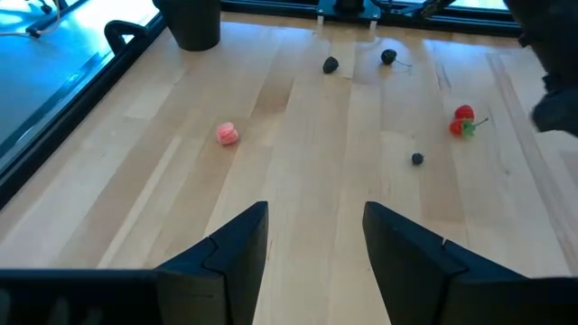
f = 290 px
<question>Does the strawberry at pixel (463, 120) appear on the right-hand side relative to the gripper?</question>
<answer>yes</answer>
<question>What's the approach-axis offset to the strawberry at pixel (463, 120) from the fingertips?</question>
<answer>30.2 cm</answer>
